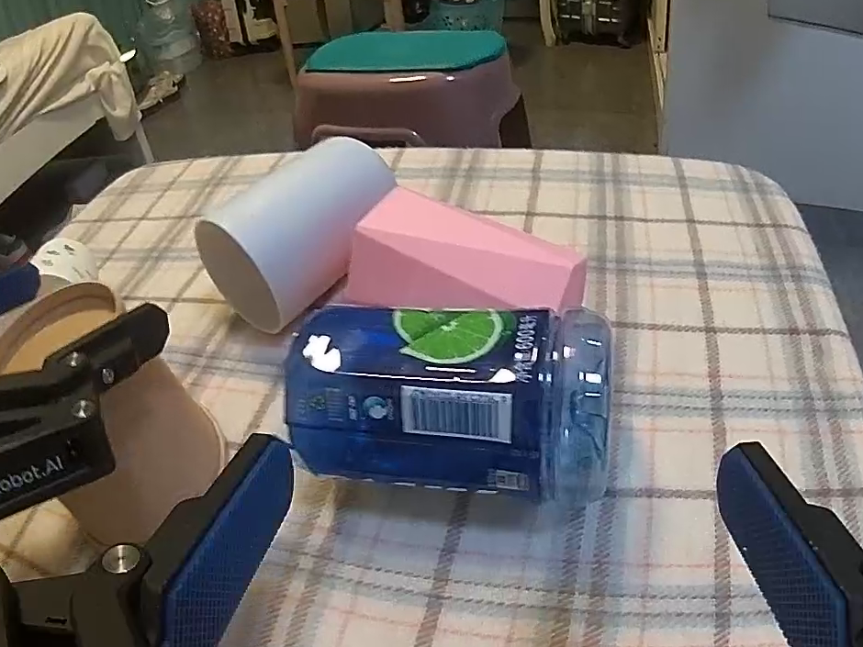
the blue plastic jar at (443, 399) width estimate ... 2.3 inches.
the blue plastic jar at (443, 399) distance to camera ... 6.7 inches.
